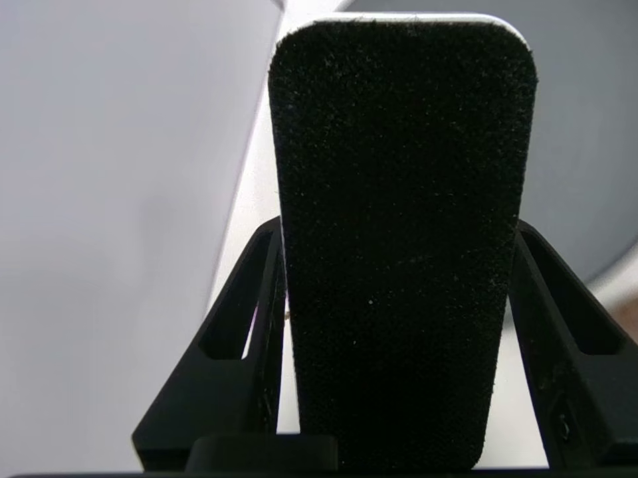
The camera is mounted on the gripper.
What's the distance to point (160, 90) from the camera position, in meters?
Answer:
0.306 meters.
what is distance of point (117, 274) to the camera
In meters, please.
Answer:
0.311 meters.
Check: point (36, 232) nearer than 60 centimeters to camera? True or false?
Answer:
True.
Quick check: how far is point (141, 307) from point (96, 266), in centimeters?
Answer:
4.6 centimeters.
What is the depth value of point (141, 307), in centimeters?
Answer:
32.7 centimeters.
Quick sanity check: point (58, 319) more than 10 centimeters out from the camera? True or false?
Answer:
True.
